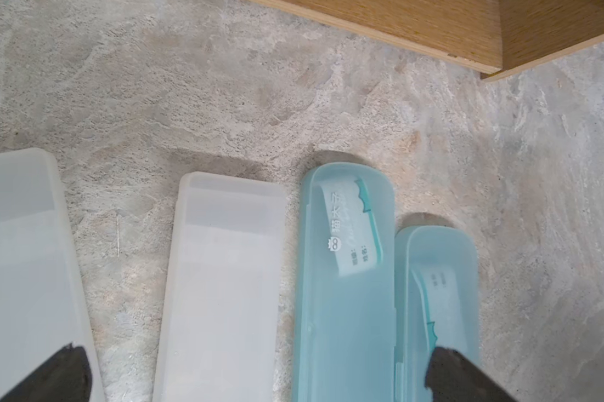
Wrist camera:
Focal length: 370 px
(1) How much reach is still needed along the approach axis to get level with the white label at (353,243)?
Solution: ~5.6 in.
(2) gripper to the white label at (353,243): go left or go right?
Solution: Right.
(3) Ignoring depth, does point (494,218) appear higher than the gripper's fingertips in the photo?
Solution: Yes.
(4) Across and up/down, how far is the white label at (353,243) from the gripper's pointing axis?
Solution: Right 2.6 in, down 3.3 in.
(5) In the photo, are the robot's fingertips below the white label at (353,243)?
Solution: Yes.
